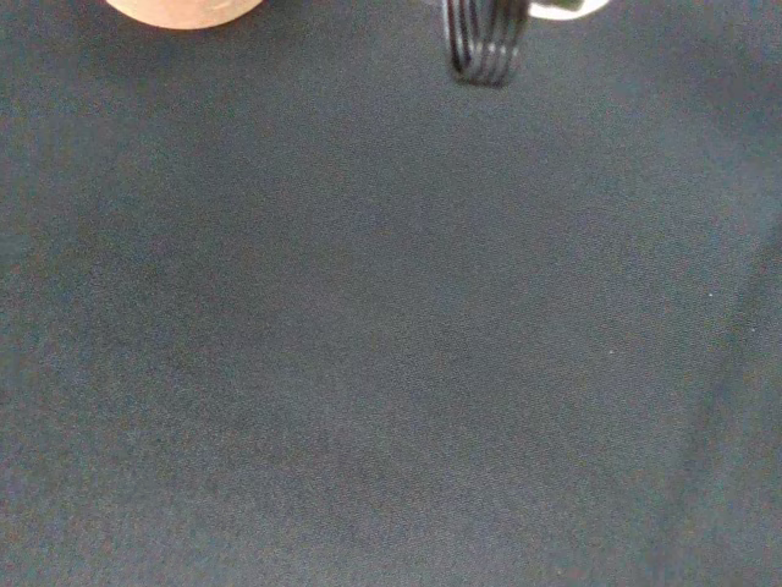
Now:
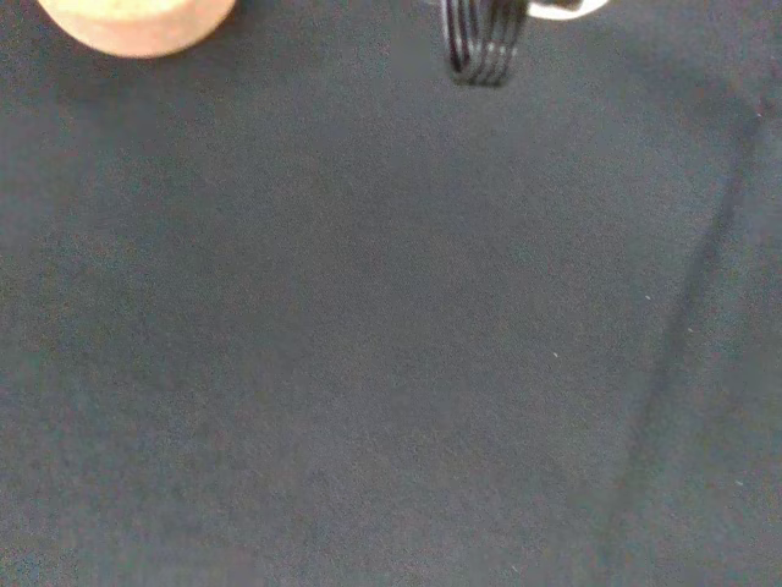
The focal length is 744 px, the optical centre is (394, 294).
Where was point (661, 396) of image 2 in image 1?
[720, 397]
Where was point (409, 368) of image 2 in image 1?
[459, 362]
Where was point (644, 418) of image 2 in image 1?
[702, 420]
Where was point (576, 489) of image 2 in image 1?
[628, 492]
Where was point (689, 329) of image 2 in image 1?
[752, 328]
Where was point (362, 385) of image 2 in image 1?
[409, 379]
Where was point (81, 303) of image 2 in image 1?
[121, 288]
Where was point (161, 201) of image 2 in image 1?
[205, 182]
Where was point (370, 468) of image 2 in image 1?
[417, 465]
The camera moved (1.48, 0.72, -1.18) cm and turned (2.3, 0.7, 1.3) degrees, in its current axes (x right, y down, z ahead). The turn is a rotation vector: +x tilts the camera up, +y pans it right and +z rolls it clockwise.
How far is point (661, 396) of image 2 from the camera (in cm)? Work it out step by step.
Same point in image 1: (720, 397)
Lens distortion: small
With the camera's turn undone = (720, 397) rotated by (-2.3, -0.7, -1.3) degrees = (714, 420)
Disparity in x = 714 - 661 = 53 px
Pixels from centre = 714 - 394 = 320 px
Depth = (focal length × move right - pixels from centre × move ahead) / disparity = (744 × 1.48 - 320 × (-1.18)) / 53 = (1101.12 - (-377.6)) / 53 = 1478.72 / 53 = 27.9 cm
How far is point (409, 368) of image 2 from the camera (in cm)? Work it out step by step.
Same point in image 1: (459, 362)
Lens distortion: small
With the camera's turn undone = (459, 362) rotated by (-2.3, -0.7, -1.3) degrees = (452, 391)
Disparity in x = 452 - 409 = 43 px
Pixels from centre = 452 - 394 = 58 px
Depth = (focal length × move right - pixels from centre × move ahead) / disparity = (744 × 1.48 - 58 × (-1.18)) / 43 = (1101.12 - (-68.44)) / 43 = 1169.56 / 43 = 27.2 cm
